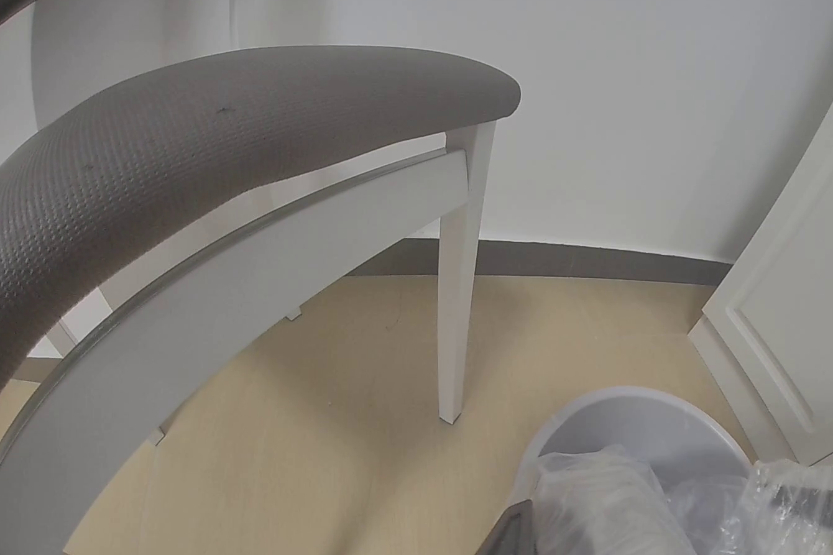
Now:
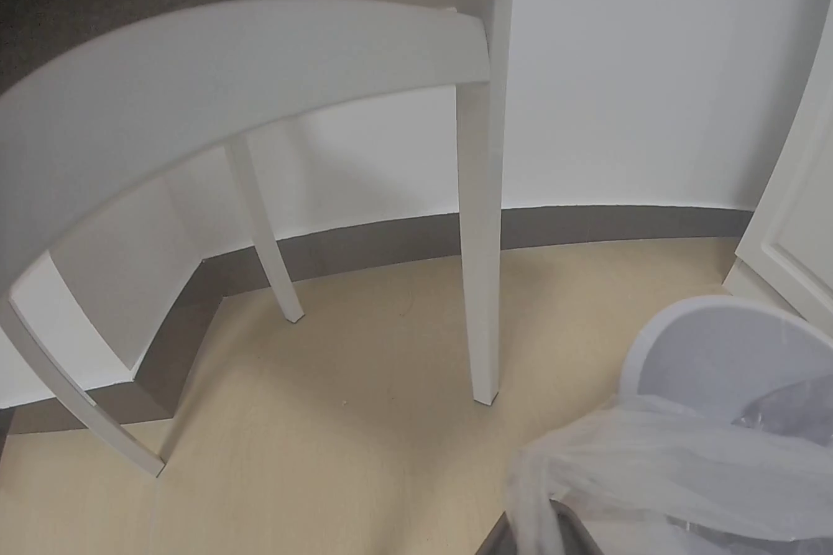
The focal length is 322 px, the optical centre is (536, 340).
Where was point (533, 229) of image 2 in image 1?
[518, 260]
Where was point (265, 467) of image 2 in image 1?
[255, 451]
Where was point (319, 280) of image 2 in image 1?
hidden
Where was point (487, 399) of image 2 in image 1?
[449, 418]
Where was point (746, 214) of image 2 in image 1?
[724, 268]
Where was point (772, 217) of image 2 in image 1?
[738, 287]
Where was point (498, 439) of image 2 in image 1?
[454, 455]
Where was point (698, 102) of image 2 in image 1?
[693, 162]
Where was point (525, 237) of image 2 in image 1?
[510, 266]
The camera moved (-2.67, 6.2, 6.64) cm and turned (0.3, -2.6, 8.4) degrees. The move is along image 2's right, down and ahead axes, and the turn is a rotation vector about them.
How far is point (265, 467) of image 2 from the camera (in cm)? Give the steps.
Same point in image 1: (255, 451)
Lens distortion: too large to triangulate
Estimated depth ≈ 30.8 cm
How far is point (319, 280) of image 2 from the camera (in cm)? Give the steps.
Same point in image 1: hidden, so can't triangulate
Estimated depth ≈ 54.8 cm
